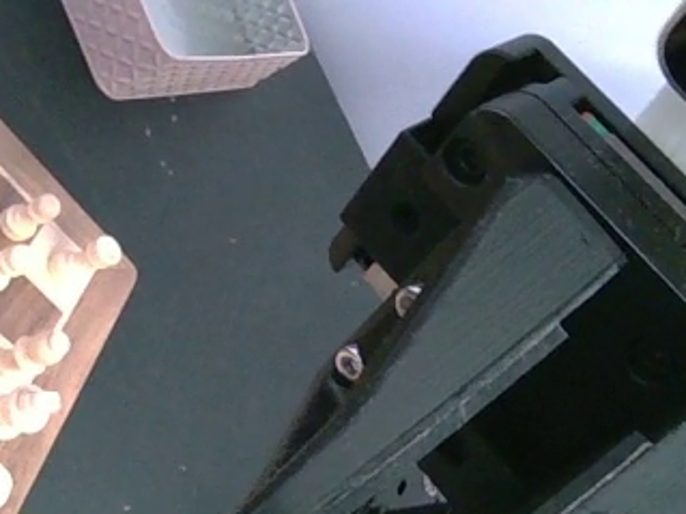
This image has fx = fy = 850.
Along the viewing direction, how far away is the spot at pixel (3, 441)? Tell me briefly. Answer: Looks like 31 centimeters.
Quick one: depth of the spot at pixel (295, 145)? Answer in a sentence. Answer: It's roughly 63 centimeters from the lens.
How far does the spot at pixel (390, 192) lie from the point of view of this shot? Tell me briefly. Answer: Maybe 16 centimeters.
How much farther from the camera is the spot at pixel (592, 343) than the spot at pixel (560, 506)? Answer in a sentence. Answer: It's 3 centimeters farther away.
How far away from the viewer does the spot at pixel (91, 175) sit? Answer in a sentence. Answer: Its depth is about 43 centimeters.
Depth of the spot at pixel (566, 257) from the viewer? Answer in a sentence. Answer: It's about 12 centimeters away.
